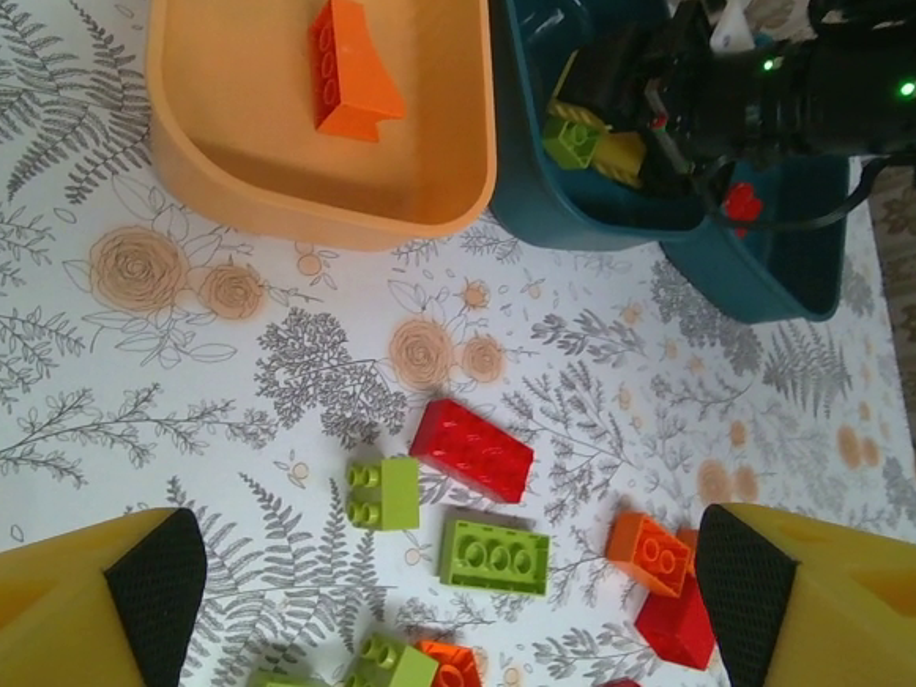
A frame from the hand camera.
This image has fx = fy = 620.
up/down move to align with the green lego at column 486, row 557 (tool frame) (centimetres) = down by 18.1
TCP to the green lego at column 486, row 557 along tool axis (centimetres) = 15.9
the red lego at column 465, row 446 left/right of gripper = right
